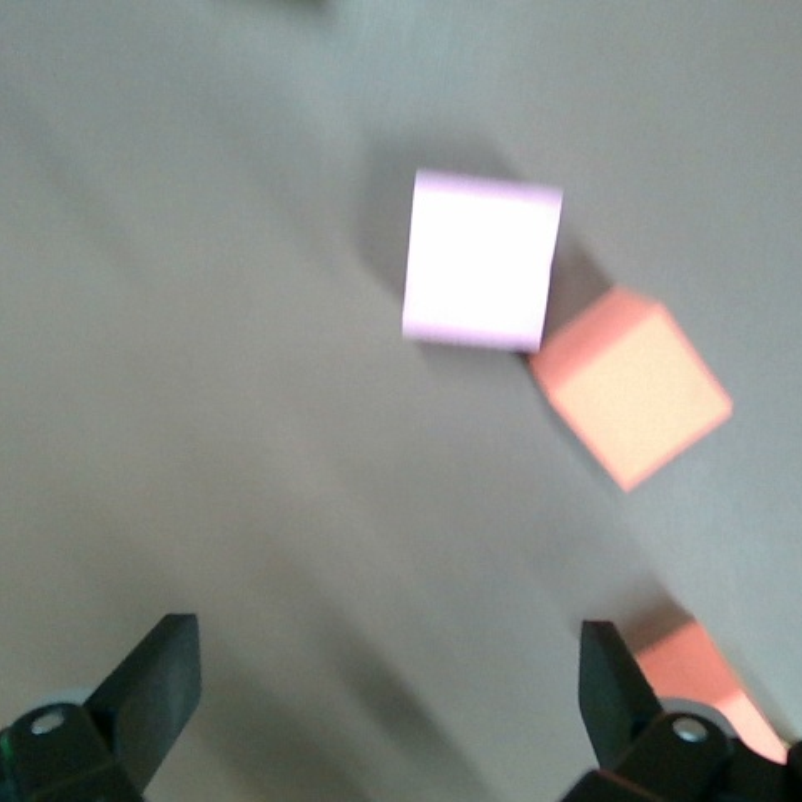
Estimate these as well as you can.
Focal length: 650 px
If you traced a finger across the picture starting from its left side, would it hit the orange block at (620,371) after the pink block at (483,233)? Format: JSON
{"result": "yes"}
Suppose a coordinate system puts the orange block at (620,371) at a lower x than the pink block at (483,233). Toward which image side, left or right, does x increase? Format: JSON
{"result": "left"}
If objects were handed over in order from the top of the image to the bottom, which of the pink block at (483,233) or the orange block at (620,371) would be handed over first? Format: JSON
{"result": "the pink block"}
